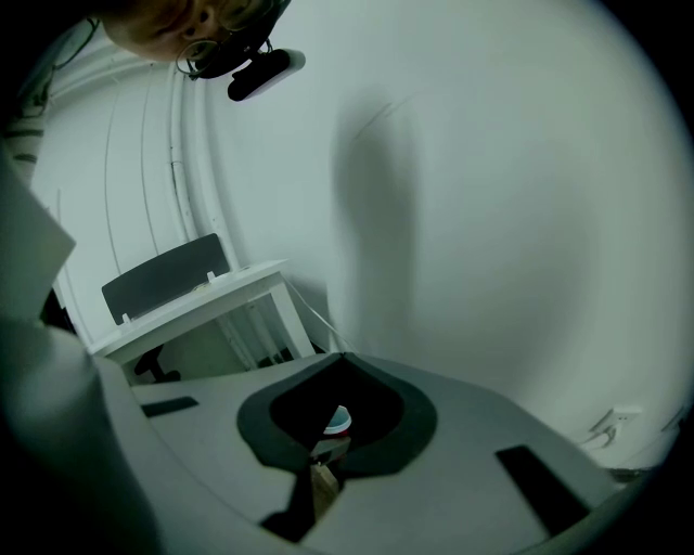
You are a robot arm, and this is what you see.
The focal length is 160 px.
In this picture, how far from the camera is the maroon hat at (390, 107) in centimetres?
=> can't see any maroon hat
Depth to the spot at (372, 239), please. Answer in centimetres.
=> 37.3
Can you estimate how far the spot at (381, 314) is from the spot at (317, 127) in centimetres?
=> 53.8
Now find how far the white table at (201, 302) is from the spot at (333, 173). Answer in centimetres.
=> 46.2
